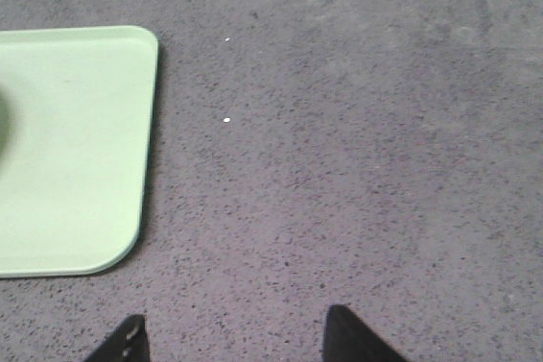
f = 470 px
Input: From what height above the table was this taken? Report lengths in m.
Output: about 0.275 metres
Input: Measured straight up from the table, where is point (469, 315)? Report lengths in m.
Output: about 0.000 metres
